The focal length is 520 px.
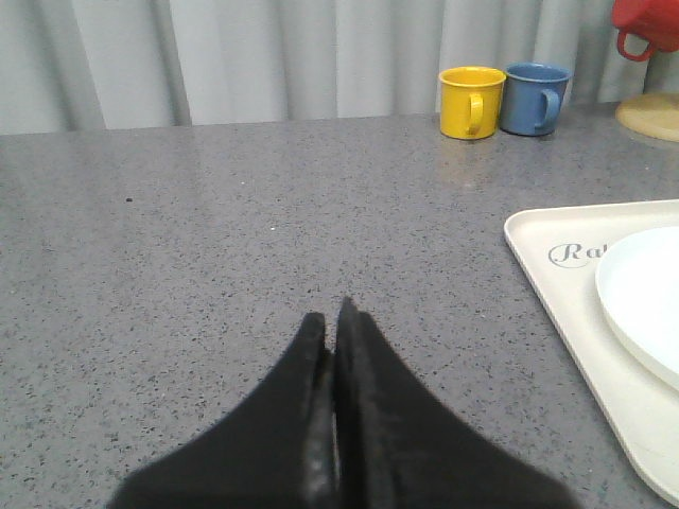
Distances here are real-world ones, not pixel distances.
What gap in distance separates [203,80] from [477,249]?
17.26 inches

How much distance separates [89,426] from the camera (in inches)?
11.66

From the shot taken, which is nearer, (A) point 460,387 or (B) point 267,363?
(A) point 460,387

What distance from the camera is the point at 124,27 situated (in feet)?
2.102

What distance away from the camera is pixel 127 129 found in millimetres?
701

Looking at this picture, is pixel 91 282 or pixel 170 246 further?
pixel 170 246

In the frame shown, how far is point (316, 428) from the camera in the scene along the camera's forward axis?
0.078 m

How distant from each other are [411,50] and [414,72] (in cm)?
2.9

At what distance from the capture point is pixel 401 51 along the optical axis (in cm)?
68.5

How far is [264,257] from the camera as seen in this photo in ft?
1.416

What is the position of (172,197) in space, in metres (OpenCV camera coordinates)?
(-0.170, -0.034, 0.529)

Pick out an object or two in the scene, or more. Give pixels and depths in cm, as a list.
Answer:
- plate [647, 298]: 35.8 cm

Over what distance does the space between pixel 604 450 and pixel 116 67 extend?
2.161 ft

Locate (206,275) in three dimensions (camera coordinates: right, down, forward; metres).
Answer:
(-0.106, 0.035, 0.413)

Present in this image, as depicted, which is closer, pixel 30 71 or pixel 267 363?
pixel 267 363

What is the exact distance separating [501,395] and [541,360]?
0.041 meters

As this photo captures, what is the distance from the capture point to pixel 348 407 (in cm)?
9.5

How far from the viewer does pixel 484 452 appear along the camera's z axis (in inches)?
2.59
